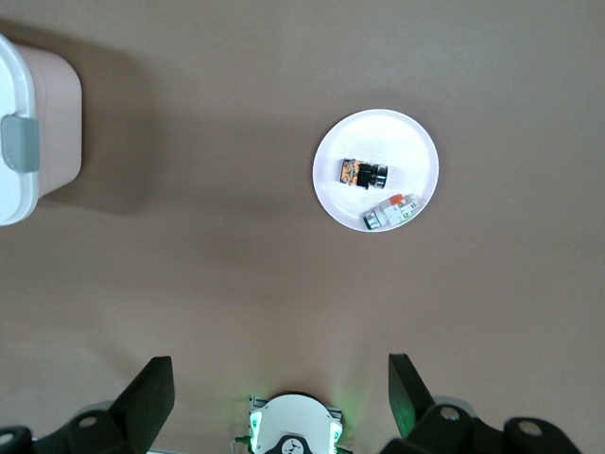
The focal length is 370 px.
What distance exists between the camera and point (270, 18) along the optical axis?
495 millimetres

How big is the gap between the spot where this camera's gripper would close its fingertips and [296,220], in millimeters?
440

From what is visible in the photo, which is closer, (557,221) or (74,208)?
(557,221)

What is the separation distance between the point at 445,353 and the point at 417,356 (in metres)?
0.051

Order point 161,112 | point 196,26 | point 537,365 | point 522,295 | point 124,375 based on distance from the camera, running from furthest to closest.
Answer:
point 124,375, point 537,365, point 522,295, point 161,112, point 196,26

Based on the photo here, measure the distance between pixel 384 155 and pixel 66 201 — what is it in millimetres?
533

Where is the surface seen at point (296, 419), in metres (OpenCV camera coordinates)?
(-0.016, 0.359, 0.684)

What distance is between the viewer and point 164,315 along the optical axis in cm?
68.6

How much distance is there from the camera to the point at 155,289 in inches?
26.28

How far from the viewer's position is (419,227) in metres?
0.584

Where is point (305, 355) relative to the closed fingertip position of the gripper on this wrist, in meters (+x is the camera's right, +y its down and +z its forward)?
(0.013, 0.180, 0.528)

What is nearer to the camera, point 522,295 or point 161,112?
point 161,112

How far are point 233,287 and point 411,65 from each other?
1.489 feet

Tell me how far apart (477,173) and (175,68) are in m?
0.472

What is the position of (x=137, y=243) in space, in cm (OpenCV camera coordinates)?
(-29.2, 2.6, 63.6)

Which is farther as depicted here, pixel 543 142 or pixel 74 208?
pixel 74 208

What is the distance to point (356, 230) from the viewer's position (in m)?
0.594

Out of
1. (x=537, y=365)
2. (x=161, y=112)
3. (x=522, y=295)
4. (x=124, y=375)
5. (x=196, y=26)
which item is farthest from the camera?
(x=124, y=375)

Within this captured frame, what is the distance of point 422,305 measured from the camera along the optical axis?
63.4cm

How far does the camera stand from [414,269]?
0.611 metres

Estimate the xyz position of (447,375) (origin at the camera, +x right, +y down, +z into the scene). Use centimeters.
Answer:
(26.9, 27.7, 68.4)

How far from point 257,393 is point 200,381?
118mm

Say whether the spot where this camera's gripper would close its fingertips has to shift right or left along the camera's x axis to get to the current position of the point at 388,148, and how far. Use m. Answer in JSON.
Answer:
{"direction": "right", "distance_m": 0.134}

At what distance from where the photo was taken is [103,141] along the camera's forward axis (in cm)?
57.5

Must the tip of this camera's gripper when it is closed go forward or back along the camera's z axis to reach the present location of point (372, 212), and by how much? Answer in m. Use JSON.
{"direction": "forward", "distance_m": 0.399}

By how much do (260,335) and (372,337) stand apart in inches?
8.18

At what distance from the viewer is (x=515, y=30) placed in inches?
18.78
